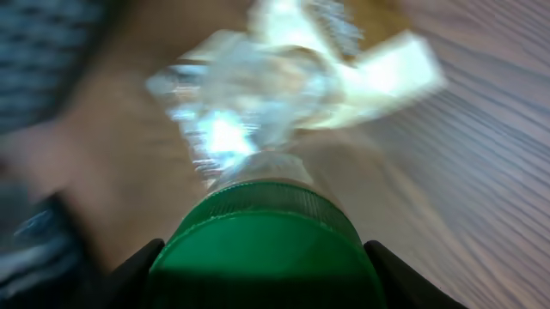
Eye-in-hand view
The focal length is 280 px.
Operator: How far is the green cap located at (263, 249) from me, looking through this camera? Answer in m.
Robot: 0.065 m
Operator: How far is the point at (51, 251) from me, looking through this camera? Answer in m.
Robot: 0.354 m
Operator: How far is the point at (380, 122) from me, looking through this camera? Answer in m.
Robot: 0.248 m
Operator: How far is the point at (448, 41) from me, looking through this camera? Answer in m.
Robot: 0.227 m
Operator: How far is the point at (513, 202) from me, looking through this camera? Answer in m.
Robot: 0.207 m
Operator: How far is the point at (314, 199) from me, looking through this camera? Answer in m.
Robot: 0.079 m
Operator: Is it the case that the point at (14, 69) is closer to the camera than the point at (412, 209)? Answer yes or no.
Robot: no
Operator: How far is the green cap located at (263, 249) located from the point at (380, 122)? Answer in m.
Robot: 0.214 m
